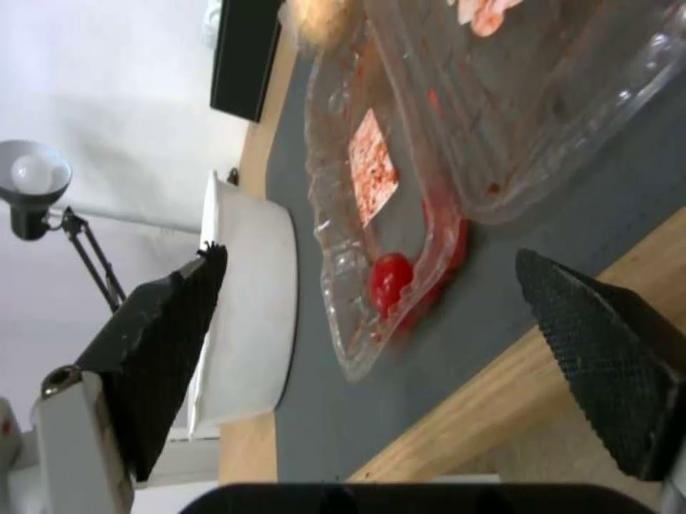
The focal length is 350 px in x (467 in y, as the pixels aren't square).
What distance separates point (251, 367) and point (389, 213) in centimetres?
19.4

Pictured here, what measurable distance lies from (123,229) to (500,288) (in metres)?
1.036

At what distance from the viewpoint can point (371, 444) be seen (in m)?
0.232

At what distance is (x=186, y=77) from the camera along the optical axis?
74.6 cm

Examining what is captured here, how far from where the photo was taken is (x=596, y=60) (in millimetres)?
123

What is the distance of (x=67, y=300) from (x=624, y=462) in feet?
4.182

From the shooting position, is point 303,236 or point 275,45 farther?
point 275,45

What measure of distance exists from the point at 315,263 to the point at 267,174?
0.864ft

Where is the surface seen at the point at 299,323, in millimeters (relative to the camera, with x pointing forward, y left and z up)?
(370, 47, -57)

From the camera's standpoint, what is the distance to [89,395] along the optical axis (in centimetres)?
6.6

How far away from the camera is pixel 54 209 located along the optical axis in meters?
0.740

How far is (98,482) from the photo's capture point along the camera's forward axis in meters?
0.057

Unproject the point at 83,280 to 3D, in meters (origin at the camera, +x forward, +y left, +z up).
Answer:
(1.009, 0.766, -0.062)

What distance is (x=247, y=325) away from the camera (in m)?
0.326

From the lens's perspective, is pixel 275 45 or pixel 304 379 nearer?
pixel 304 379

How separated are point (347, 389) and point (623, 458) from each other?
0.204 m

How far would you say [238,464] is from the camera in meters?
0.602

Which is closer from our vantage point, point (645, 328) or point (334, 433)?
point (645, 328)

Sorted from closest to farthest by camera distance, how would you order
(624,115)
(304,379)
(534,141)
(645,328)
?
(645,328) < (624,115) < (534,141) < (304,379)

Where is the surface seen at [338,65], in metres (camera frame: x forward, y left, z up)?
(0.314, 0.005, 0.127)

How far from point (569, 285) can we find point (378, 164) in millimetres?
155

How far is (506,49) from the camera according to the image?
155 millimetres

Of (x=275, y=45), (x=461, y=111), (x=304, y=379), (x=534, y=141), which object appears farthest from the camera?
(x=275, y=45)
